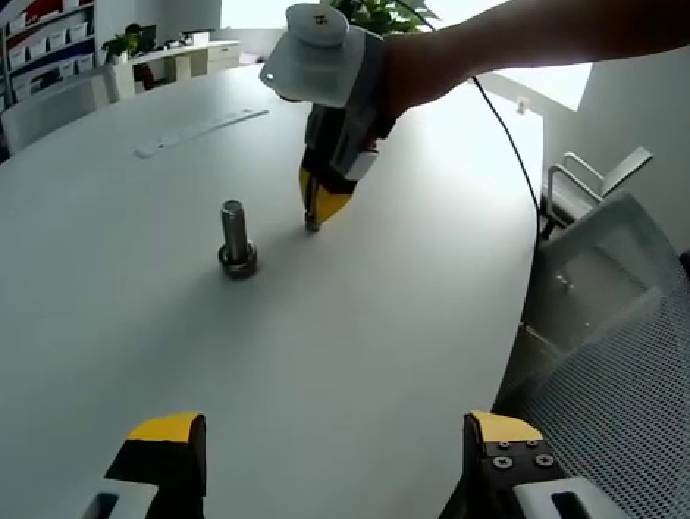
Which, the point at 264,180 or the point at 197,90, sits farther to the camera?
the point at 197,90

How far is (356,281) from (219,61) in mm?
3060

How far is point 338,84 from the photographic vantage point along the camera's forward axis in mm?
187

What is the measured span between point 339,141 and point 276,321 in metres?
0.155

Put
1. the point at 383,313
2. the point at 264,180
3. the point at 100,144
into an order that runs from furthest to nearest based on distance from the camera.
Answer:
the point at 100,144 > the point at 264,180 > the point at 383,313

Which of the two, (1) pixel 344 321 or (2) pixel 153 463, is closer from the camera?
(2) pixel 153 463

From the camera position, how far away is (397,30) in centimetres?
73.4

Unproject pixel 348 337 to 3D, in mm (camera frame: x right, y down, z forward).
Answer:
(3, 60, 235)

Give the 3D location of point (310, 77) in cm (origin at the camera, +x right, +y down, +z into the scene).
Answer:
(-2.1, -12.1, 18.1)

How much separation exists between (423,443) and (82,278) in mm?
339

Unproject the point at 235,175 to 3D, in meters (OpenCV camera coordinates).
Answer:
(-0.146, -0.115, 0.392)

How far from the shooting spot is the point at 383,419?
0.190 meters

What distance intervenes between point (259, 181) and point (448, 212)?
0.251m

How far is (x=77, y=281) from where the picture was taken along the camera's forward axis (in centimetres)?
22.6

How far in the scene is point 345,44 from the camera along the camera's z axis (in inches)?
6.52

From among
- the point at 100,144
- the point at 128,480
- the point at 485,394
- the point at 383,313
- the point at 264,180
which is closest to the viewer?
the point at 128,480

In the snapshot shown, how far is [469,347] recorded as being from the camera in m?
0.243

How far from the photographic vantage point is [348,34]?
0.163 meters

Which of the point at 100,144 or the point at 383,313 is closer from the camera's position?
the point at 383,313

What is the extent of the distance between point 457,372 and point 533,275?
225mm

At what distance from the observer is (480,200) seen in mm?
445

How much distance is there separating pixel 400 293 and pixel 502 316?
10.9cm

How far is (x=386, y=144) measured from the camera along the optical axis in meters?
0.540
